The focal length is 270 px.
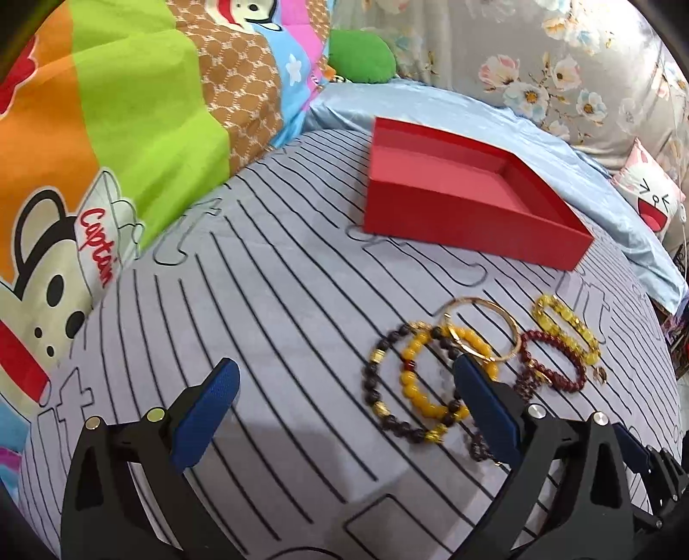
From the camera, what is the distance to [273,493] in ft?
0.293

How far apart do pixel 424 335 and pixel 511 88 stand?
1.257 meters

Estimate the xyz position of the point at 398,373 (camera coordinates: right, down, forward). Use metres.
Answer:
(0.030, 0.052, 0.140)

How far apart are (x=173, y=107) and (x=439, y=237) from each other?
0.301 meters

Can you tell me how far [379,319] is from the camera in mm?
162

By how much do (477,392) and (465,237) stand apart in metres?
0.151

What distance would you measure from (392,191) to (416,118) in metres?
0.343

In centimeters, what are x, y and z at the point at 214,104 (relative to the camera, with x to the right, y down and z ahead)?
(-15.6, -21.1, 23.8)

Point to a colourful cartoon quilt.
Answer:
[107, 150]

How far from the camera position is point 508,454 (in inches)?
2.21

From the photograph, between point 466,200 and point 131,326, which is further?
point 466,200

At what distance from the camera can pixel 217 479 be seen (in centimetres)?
8.9

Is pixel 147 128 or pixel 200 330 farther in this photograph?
pixel 147 128

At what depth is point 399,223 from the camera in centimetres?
20.5

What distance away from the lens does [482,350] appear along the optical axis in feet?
0.481

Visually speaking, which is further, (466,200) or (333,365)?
(466,200)

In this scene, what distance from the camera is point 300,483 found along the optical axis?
0.095 m

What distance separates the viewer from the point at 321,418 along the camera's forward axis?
11.9 centimetres
